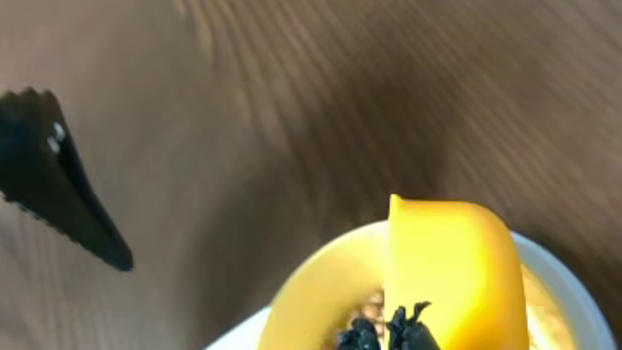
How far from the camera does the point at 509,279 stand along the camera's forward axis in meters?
0.126

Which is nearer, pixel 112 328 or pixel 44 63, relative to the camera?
pixel 112 328

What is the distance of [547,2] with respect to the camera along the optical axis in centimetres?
33.2

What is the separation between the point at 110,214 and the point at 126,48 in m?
0.151

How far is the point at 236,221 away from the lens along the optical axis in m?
0.355

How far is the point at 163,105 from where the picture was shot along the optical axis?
0.428 metres

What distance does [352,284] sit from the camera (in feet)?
0.769

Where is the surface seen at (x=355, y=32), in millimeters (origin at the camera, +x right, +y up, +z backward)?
(31, 97, -384)

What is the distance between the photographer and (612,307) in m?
0.247

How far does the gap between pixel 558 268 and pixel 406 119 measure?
0.135m

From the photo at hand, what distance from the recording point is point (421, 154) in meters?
0.322

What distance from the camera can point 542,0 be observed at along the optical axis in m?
0.334

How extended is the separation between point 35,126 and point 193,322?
0.168m

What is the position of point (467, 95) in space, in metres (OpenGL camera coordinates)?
(0.093, 0.047, -0.327)

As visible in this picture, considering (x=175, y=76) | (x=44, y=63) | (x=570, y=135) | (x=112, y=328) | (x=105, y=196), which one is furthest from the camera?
(x=44, y=63)

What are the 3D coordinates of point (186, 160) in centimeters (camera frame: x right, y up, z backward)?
(-8.3, 1.0, -39.5)

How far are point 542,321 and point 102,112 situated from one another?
37.1 centimetres

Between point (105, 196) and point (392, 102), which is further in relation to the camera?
point (105, 196)

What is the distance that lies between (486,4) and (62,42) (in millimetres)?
369

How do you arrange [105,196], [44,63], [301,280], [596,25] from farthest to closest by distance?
[44,63] > [105,196] > [596,25] > [301,280]

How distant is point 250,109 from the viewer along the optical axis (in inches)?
15.43

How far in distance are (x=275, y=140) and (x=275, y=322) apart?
16.8 centimetres

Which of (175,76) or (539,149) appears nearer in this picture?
(539,149)
